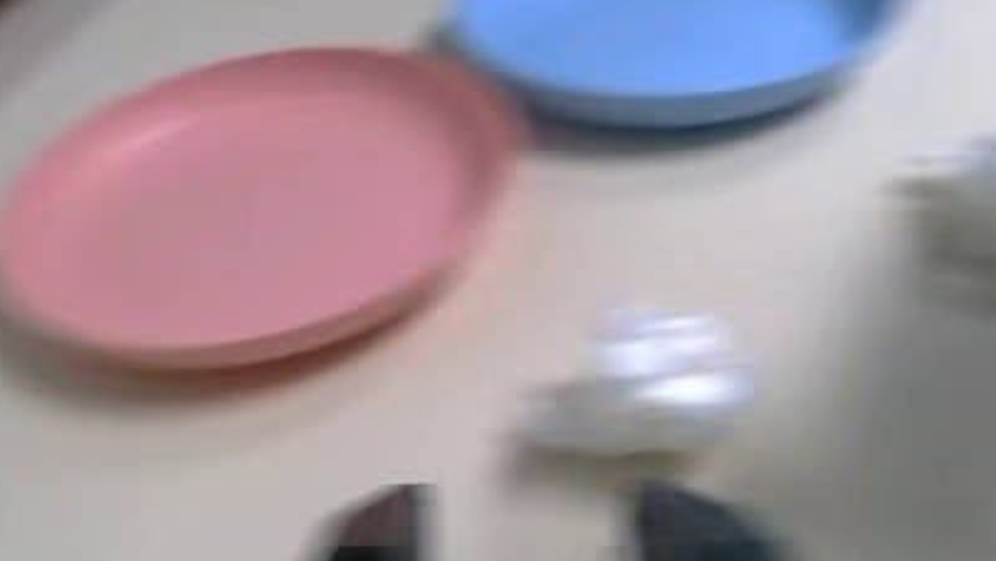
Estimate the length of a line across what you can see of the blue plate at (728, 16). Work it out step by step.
Physical size ~ 18.6 cm
Edges: (455, 16), (895, 16)
Size in pixels = 895 - 455 = 440 px
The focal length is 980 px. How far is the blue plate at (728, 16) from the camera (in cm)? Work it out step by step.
Distance = focal length * physical size / size in pixels = 980 * 18.6 / 440 = 41.4 cm
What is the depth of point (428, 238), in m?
0.347
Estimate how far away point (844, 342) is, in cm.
28.9
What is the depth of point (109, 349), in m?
0.308
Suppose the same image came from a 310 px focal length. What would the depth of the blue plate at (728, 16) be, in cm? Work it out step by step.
Distance = focal length * physical size / size in pixels = 310 * 18.6 / 440 = 13.1 cm
